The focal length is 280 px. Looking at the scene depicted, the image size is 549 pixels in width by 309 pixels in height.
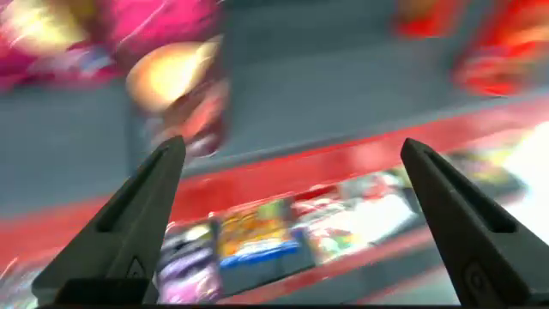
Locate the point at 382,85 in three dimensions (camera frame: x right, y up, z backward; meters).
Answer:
(0.122, 0.082, -0.320)

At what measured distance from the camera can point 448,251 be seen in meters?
0.094

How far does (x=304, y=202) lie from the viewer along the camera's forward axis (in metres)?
0.640

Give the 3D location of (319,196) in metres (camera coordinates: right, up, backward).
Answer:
(0.103, -0.088, -0.651)

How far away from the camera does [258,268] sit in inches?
22.46

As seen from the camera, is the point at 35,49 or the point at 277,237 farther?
the point at 277,237

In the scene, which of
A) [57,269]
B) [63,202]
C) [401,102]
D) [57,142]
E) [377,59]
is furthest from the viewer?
[377,59]

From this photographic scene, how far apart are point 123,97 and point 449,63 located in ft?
1.280

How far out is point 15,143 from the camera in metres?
0.247

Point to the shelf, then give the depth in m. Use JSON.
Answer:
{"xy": [344, 159], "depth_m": 0.268}

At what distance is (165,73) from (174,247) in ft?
1.598

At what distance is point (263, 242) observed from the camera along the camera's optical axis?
0.583 m

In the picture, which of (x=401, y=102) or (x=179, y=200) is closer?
(x=179, y=200)

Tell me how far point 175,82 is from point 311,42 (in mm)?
249

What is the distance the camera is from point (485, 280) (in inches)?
3.02

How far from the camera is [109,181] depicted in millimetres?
225

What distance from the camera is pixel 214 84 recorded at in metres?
0.199

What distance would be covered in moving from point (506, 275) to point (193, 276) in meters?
0.561
